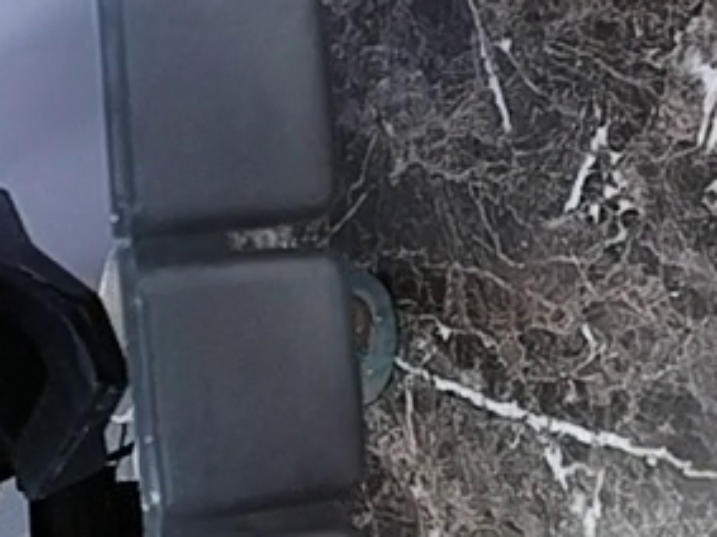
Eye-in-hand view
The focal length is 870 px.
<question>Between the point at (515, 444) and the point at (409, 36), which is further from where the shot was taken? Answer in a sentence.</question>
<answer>Between the point at (409, 36) and the point at (515, 444), the more distant from the lens is the point at (409, 36).</answer>
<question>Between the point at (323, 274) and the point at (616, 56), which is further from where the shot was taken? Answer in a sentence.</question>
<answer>Between the point at (616, 56) and the point at (323, 274), the more distant from the lens is the point at (616, 56).</answer>
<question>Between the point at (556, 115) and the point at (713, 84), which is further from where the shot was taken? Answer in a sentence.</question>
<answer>Between the point at (713, 84) and the point at (556, 115), the more distant from the lens is the point at (556, 115).</answer>
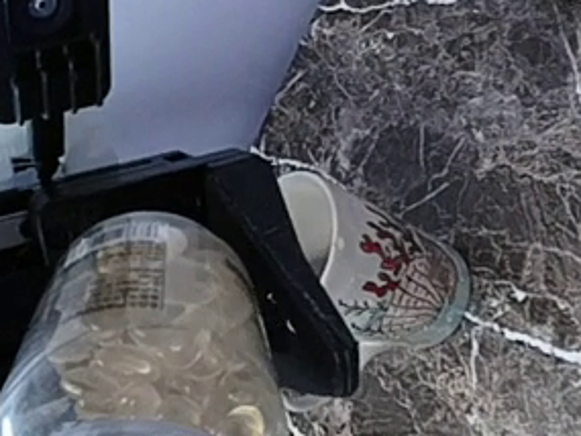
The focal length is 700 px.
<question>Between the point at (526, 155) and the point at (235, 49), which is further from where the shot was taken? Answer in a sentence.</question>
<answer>Between the point at (235, 49) and the point at (526, 155), the more distant from the lens is the point at (235, 49).</answer>
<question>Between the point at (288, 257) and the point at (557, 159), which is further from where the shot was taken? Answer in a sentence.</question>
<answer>Between the point at (557, 159) and the point at (288, 257), the more distant from the lens is the point at (557, 159).</answer>
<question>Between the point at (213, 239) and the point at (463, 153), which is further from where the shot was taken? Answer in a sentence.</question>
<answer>Between the point at (463, 153) and the point at (213, 239), the more distant from the lens is the point at (463, 153).</answer>
